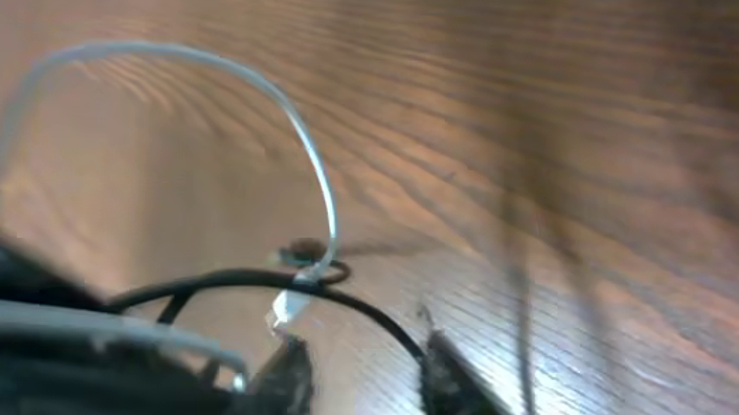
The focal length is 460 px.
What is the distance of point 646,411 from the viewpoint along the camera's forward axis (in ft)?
0.571

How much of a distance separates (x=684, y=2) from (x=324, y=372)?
0.253 meters

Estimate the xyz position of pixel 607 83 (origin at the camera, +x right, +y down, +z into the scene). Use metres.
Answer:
(0.102, -0.053, 0.200)

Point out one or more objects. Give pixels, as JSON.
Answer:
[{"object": "white cable", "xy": [306, 135]}, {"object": "black cable", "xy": [256, 280]}]

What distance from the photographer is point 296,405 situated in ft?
0.278

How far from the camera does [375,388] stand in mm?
251

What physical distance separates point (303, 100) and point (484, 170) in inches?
5.90

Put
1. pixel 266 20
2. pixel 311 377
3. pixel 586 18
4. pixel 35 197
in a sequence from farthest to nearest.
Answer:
pixel 35 197
pixel 266 20
pixel 311 377
pixel 586 18

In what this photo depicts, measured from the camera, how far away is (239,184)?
1.167 ft

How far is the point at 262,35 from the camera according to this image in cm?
36.3

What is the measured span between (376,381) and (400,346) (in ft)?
0.085

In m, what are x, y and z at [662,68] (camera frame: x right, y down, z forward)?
(0.117, -0.056, 0.188)

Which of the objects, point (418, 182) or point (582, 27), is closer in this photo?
point (582, 27)

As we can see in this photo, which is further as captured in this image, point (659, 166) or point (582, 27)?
point (582, 27)

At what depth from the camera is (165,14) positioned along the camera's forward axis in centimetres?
47.9

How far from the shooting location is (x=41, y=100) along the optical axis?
0.735m

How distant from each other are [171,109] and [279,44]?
0.535 ft

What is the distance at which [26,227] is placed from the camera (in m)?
0.706
